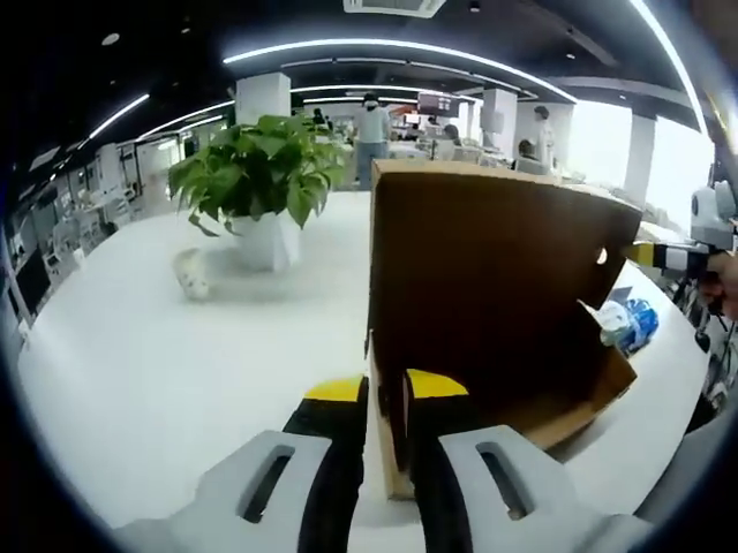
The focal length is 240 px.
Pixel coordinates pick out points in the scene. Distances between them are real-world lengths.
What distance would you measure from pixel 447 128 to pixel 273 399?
336.5cm

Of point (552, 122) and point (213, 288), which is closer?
point (213, 288)

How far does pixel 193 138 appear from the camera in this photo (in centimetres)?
379.6

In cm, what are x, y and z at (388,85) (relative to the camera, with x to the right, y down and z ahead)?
(22.9, -458.4, 496.3)

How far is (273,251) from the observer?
0.45 m

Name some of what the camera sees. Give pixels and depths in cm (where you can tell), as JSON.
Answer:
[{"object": "white table", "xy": [173, 380]}, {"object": "brown shoe box", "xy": [507, 409], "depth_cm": 22.4}, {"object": "potted plant", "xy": [260, 184], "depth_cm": 35.3}, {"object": "small white cup", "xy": [190, 277], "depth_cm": 35.5}]

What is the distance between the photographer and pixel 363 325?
0.35 m

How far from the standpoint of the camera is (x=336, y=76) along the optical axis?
15.026 feet

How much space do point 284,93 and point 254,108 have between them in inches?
30.29

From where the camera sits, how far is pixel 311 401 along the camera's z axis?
0.258 ft

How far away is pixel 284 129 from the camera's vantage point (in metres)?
0.31

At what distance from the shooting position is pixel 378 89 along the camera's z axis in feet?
16.44

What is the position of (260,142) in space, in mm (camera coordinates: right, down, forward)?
(-162, -169, 273)

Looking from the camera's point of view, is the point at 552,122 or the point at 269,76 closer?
the point at 269,76

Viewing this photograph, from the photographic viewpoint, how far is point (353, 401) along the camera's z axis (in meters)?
0.08

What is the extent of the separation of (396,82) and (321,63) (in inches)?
82.37

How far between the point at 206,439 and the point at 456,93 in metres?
7.46

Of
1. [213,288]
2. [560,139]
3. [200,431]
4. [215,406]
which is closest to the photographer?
[200,431]
